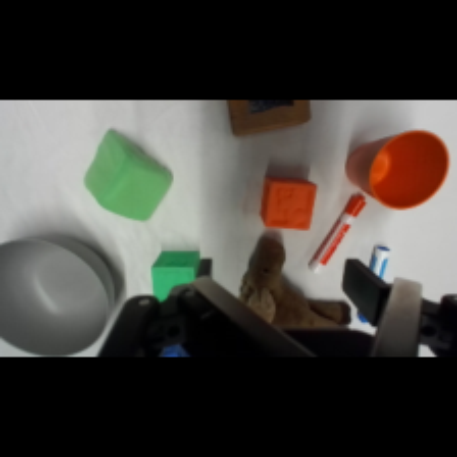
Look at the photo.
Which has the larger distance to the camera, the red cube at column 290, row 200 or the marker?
the marker

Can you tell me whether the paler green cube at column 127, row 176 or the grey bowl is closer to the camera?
the paler green cube

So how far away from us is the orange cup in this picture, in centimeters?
approx. 30.9 cm

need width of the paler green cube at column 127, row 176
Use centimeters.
approx. 9.4 cm

